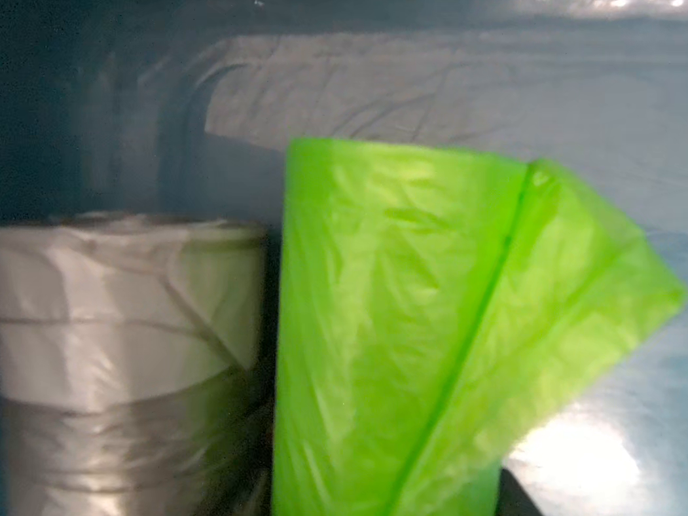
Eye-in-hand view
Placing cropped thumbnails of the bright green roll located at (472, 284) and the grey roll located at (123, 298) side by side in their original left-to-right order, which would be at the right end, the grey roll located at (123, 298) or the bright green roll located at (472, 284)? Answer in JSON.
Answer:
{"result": "the bright green roll"}
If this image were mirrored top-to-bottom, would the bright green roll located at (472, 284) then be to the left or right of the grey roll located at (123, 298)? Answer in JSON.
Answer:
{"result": "right"}
